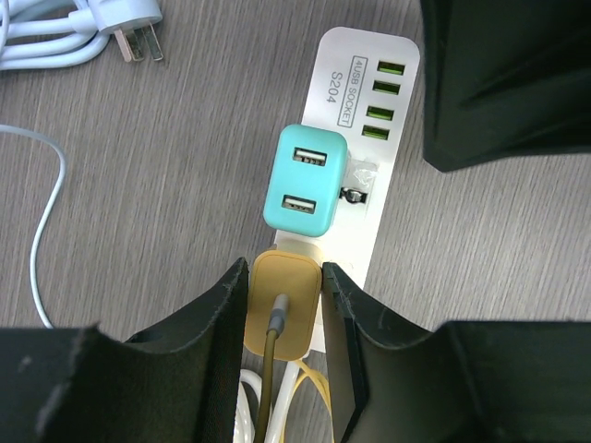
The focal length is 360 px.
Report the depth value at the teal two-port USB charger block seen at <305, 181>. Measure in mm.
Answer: 134 millimetres
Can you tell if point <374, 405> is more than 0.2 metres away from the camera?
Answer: no
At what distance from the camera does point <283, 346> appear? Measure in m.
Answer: 0.14 metres
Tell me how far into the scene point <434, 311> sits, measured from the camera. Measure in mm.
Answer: 202 millimetres
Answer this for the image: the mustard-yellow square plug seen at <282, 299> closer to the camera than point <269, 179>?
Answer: yes
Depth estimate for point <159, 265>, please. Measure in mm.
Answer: 227 millimetres
